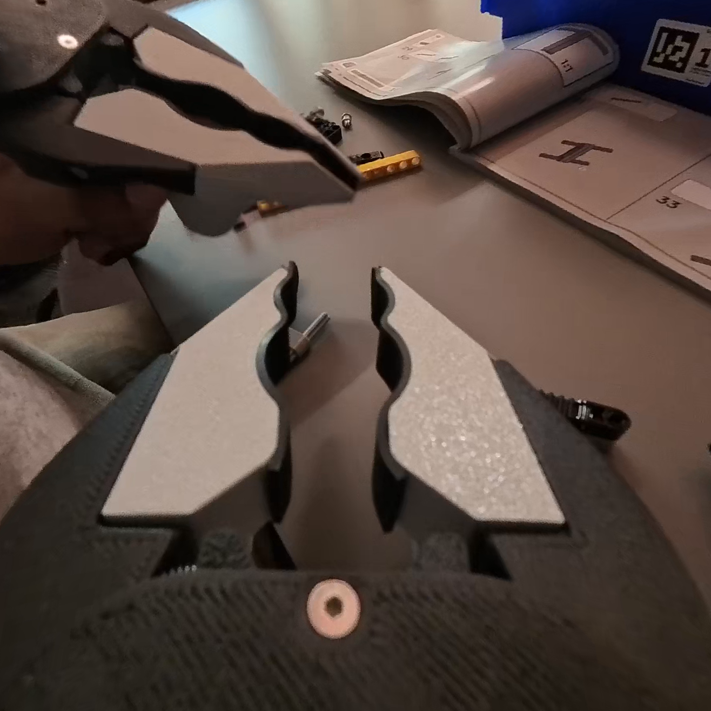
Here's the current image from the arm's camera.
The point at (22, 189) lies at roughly 170 mm from the camera.
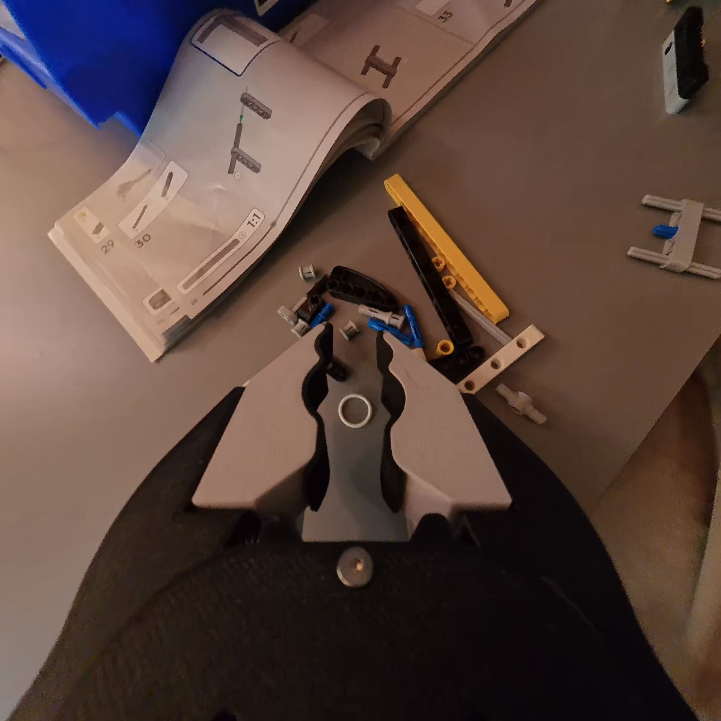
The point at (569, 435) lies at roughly 137 mm from the camera.
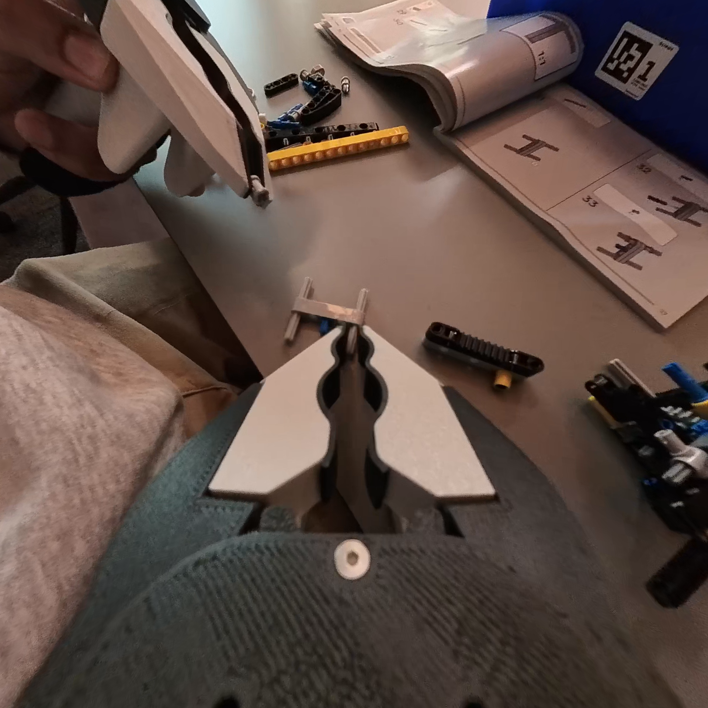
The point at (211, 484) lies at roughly 65 mm from the camera.
